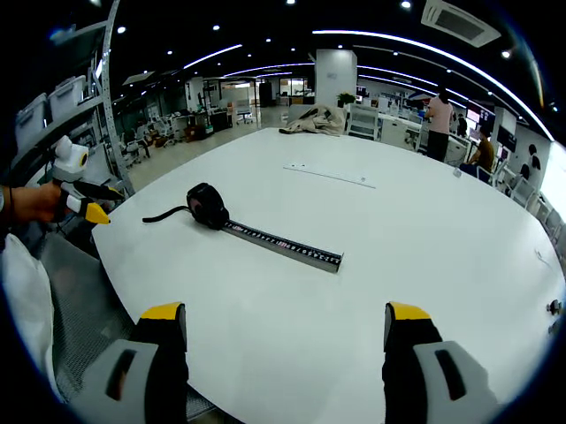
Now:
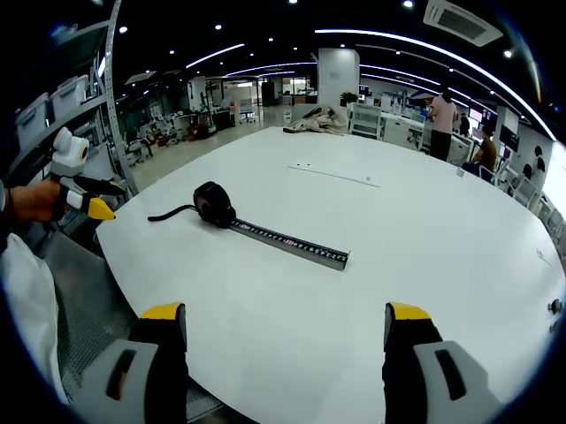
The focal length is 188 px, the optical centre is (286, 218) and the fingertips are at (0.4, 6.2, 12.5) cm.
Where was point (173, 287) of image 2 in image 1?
[168, 288]
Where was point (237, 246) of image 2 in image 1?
[231, 247]
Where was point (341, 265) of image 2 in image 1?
[334, 267]
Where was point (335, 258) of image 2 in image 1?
[328, 260]
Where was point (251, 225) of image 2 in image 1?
[244, 227]
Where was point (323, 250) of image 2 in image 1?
[316, 252]
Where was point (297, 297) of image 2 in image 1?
[290, 299]
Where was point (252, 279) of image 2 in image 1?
[245, 281]
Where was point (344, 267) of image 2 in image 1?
[337, 269]
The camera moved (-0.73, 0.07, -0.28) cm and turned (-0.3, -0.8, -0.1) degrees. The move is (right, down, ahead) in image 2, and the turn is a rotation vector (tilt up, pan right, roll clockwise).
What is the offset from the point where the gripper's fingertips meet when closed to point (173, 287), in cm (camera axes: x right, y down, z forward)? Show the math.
In image 1: (168, 288)
Lens distortion: too large to triangulate
Estimated depth ≈ 26.0 cm
Right of the camera ≈ -18.9 cm
Down from the camera ≈ 11.7 cm
Offset = (right, down, depth) - fingertips = (-18.9, 11.7, 26.0) - (0.4, 6.2, 12.5) = (-19.3, 5.5, 13.5) cm
Between the fingers? no
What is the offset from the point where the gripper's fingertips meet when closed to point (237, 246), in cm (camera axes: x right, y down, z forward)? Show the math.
In image 1: (231, 247)
Lens distortion: small
Corrected for the turn = (231, 247) rotated by (0.3, 0.8, 0.1) degrees = (234, 246)
Parallax in x = 234 - 237 = -3 px, too small to triangulate
Estimated depth ≈ 33.6 cm
Right of the camera ≈ -9.0 cm
Down from the camera ≈ 5.1 cm
Offset = (right, down, depth) - fingertips = (-9.0, 5.1, 33.6) - (0.4, 6.2, 12.5) = (-9.4, -1.1, 21.1) cm
Between the fingers? no
